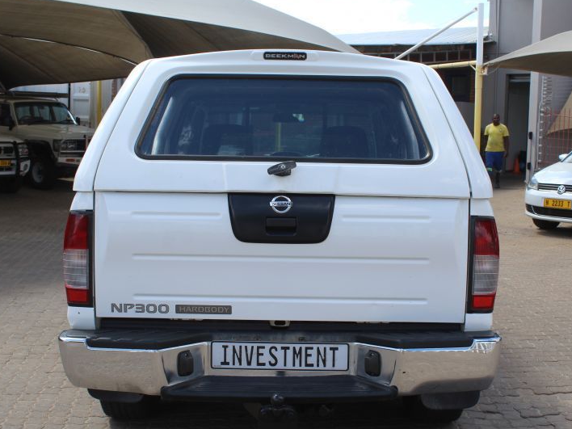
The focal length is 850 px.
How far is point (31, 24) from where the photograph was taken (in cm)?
1798

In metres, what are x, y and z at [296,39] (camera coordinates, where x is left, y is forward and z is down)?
(-0.23, 17.73, -3.67)

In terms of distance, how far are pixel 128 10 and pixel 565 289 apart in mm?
9584

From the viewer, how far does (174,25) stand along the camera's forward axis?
17934mm

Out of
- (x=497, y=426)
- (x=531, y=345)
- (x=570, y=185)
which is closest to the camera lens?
(x=497, y=426)

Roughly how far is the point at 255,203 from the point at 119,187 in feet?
1.87

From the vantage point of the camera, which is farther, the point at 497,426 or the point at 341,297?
the point at 497,426

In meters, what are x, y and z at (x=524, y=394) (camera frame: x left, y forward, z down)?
(-1.43, 5.06, 1.08)

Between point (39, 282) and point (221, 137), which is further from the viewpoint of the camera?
point (39, 282)

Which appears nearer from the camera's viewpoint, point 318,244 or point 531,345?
point 318,244

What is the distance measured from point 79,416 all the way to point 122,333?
1.27 m

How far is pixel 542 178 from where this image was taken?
43.0ft

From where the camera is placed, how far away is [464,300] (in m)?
3.57

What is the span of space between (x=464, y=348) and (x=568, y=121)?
20095mm

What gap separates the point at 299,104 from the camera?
4.05 metres

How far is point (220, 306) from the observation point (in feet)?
11.6

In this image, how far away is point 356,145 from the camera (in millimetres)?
3965

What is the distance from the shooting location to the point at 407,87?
13.1 ft

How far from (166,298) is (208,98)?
106cm

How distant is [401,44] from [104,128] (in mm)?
27361

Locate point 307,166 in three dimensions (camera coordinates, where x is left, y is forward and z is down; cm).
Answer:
(-9, 356, -20)

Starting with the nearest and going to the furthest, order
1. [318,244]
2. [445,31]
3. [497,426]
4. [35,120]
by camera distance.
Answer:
[318,244] → [497,426] → [35,120] → [445,31]

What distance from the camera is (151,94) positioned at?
393 centimetres
